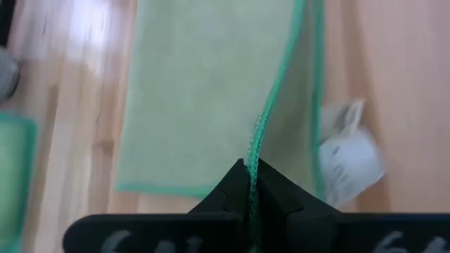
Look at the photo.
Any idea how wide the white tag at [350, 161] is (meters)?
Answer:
0.033
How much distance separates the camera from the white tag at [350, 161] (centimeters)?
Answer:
13.3
